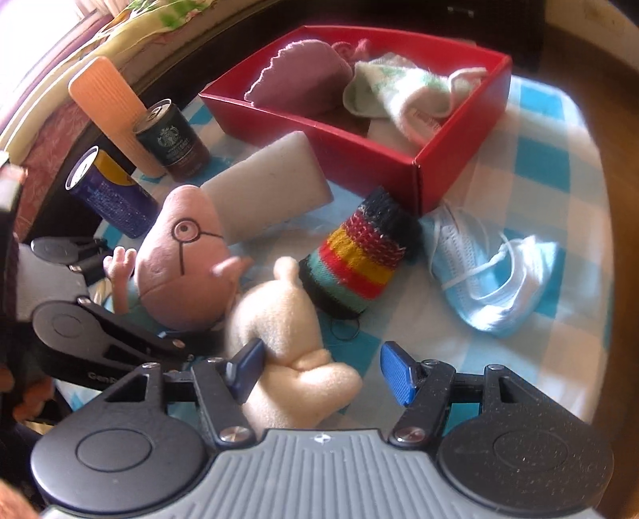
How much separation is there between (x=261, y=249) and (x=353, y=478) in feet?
0.680

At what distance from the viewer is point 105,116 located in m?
0.221

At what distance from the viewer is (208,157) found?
0.303 metres

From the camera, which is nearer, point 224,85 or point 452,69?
point 452,69

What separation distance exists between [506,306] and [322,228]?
0.145 m

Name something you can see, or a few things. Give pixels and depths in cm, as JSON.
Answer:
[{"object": "white-green cloth", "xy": [399, 92], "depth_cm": 19.0}, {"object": "striped knit", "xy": [359, 259], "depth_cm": 16.5}, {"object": "orange block", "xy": [108, 103], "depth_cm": 21.2}, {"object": "cream plush", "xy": [287, 343], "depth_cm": 12.9}, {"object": "pink cloth", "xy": [303, 80], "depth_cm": 21.5}, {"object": "blue face mask", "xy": [495, 279], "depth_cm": 17.2}]

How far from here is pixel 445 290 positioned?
175mm

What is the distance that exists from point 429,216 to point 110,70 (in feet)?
1.114

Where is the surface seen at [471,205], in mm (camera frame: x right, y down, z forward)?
(111, -54, 198)

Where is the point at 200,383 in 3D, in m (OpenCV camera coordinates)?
(-0.035, 0.030, 0.077)

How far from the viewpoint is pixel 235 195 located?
0.656 ft

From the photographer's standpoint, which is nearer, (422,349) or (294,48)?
(422,349)

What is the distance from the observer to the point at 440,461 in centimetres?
4.7

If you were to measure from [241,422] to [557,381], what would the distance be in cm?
18.7

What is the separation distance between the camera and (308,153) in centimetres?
18.8

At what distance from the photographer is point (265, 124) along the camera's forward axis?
0.758ft

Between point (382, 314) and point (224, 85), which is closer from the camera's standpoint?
point (382, 314)

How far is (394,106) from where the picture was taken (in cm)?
19.0
